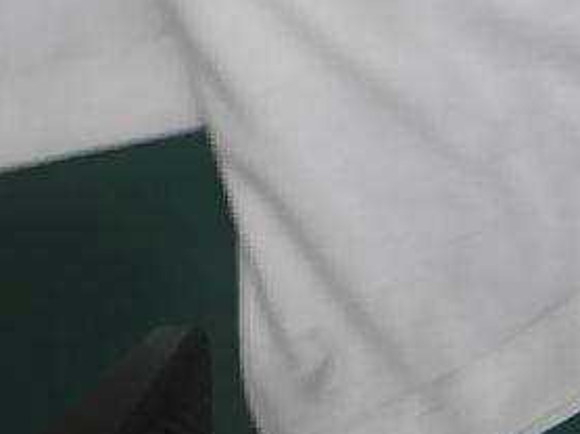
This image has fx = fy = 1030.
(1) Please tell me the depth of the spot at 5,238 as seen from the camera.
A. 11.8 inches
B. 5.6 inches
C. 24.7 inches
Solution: A
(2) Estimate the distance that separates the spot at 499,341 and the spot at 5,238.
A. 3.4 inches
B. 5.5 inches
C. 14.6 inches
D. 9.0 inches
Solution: B
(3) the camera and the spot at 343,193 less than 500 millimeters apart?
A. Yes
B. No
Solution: A
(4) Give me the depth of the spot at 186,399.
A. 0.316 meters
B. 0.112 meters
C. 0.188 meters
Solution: B
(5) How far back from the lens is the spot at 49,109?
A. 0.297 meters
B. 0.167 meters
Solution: A
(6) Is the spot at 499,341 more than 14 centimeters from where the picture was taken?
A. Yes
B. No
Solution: A
